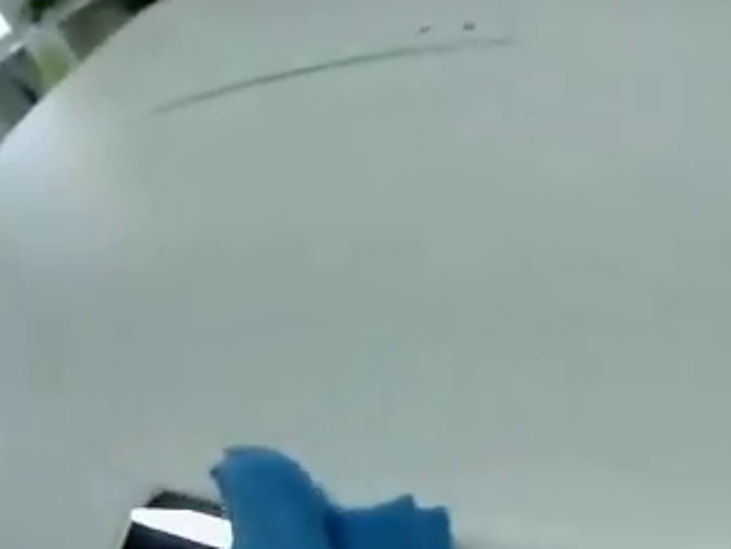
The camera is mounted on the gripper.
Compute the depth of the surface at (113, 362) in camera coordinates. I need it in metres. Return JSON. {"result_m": 0.219}
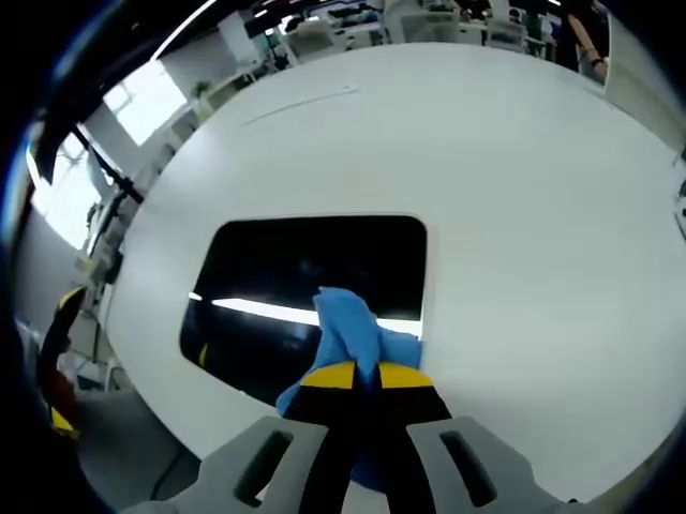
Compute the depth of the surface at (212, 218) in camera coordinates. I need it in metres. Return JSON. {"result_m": 0.255}
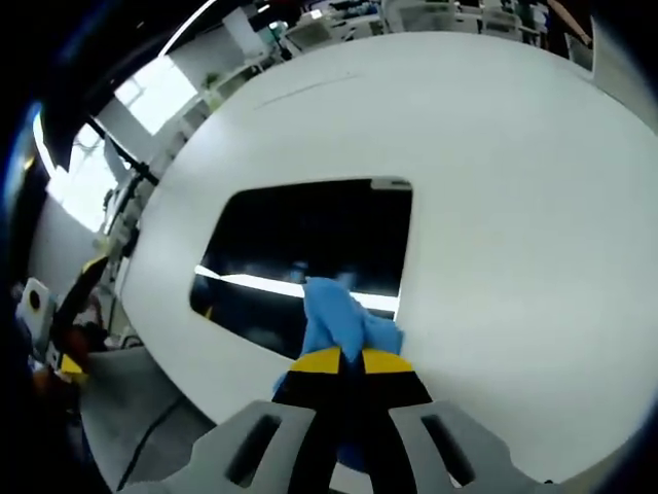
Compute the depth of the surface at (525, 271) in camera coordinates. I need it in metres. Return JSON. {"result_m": 0.111}
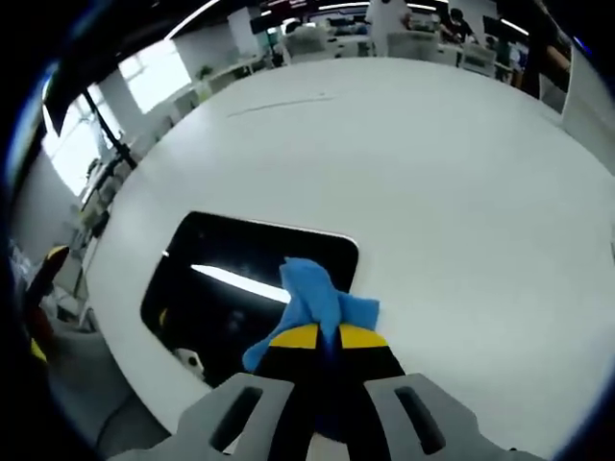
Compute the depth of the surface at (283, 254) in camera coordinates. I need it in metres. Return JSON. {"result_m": 0.166}
